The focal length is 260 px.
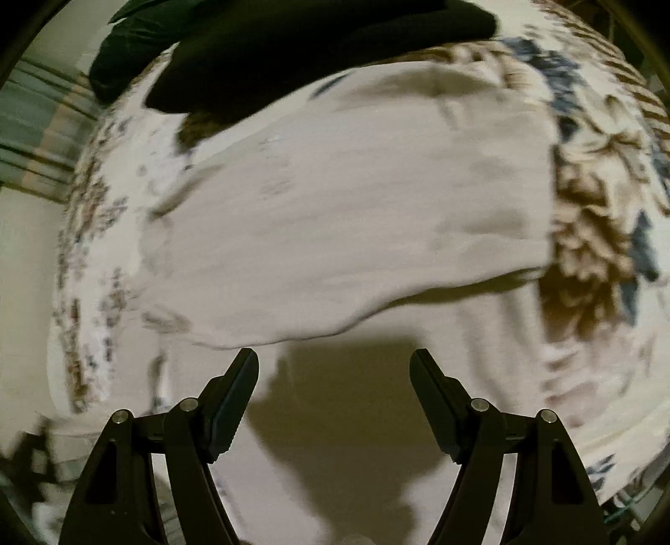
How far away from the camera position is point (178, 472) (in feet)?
0.134

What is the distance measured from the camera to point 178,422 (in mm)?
62

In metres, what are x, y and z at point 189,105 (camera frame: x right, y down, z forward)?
(-0.213, -0.268, 0.273)

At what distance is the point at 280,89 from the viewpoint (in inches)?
11.07

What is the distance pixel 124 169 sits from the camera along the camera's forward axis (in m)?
0.501

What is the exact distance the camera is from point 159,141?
438mm

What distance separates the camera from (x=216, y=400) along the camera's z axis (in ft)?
0.255

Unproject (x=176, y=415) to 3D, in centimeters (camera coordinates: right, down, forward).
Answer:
(-5.1, 4.3, 6.5)

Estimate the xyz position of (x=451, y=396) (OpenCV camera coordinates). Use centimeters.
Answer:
(4.3, 4.1, 7.9)

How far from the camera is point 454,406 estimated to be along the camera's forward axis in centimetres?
7.4

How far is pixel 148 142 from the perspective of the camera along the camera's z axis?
0.467m

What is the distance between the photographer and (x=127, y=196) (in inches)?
18.14
